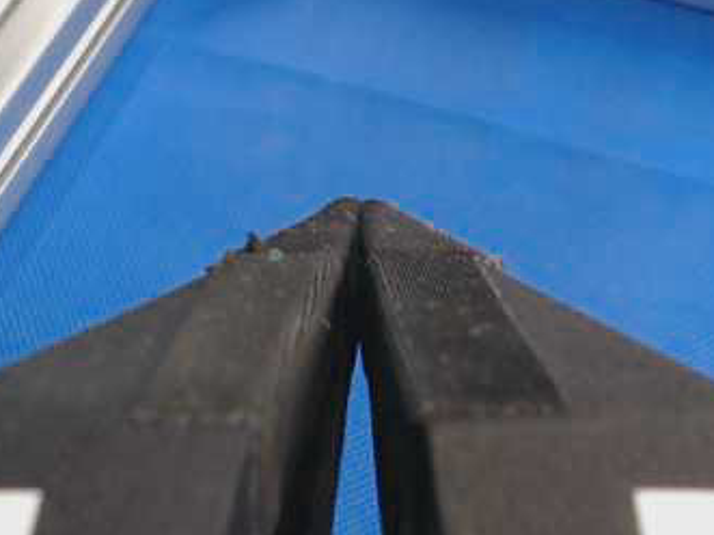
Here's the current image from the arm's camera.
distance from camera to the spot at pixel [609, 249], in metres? 0.283 metres
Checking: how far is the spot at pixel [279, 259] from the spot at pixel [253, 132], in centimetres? 17.9 centimetres
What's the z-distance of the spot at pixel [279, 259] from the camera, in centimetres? 12.1 centimetres
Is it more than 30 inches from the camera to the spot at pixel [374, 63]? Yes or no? no
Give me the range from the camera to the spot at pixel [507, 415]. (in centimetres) 7.9 centimetres
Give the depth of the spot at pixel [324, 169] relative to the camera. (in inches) 11.5 inches
